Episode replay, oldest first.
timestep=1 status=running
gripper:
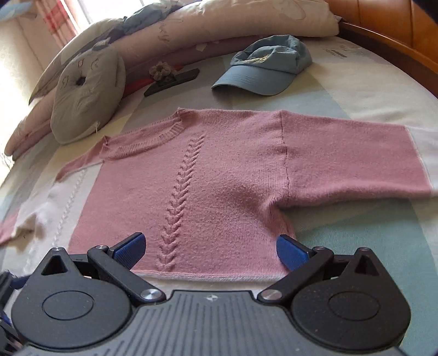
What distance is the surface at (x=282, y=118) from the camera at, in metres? It's roughly 0.248m from the lens.
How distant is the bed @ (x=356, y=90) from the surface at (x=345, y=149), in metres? Looks like 0.183m.
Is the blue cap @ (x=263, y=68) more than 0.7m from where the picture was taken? No.
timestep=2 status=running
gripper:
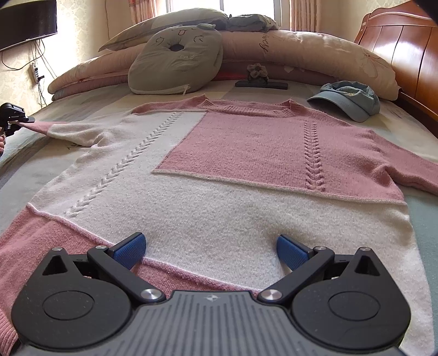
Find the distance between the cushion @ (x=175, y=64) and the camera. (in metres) It's roughly 0.517m from the lens.
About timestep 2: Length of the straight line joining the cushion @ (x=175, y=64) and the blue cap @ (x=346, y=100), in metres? 0.475m or so.
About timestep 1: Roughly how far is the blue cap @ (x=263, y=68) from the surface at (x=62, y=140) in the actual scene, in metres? It's about 0.606m.
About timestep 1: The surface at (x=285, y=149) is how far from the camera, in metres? 0.215m or so.
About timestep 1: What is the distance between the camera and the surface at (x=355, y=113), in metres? Depth: 0.233m.
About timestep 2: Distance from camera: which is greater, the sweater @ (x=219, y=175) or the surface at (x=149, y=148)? The surface at (x=149, y=148) is farther.
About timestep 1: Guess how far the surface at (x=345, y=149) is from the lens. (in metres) 0.193m, roughly.
